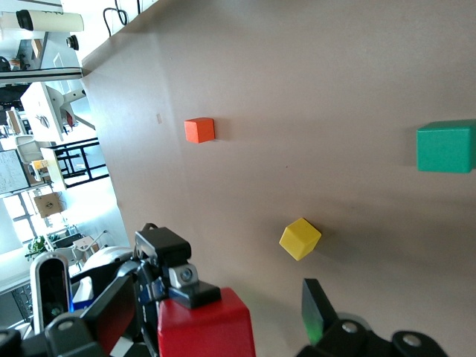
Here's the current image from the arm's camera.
Seen from the reverse side of a transparent slide of this photo, which side of the yellow cube at (300, 238) is the red block at (213, 330) on: right or left?
=> right
Sorting by position in the frame with the lowest in the image listed first, which of the yellow cube at (300, 238) or the green block at (445, 143) comes first?
=> the yellow cube
The green block at (445, 143) would fall on which page of a book spread, right or left, if the image is printed mirrored?
=> left
Would pulling the red block at (213, 330) toward the yellow cube at (300, 238) mean dragging it to the right in the image?
=> yes
Under the convention that brightness falls off with distance from the lens in a depth image, which object shows up more dimly, the green block at (445, 143) or the red block at (213, 330)?
=> the green block
Adding atmospheric haze in post, where far objects fade toward gray, which of the red block at (213, 330) or the green block at (445, 143) would fade more toward gray?
=> the green block
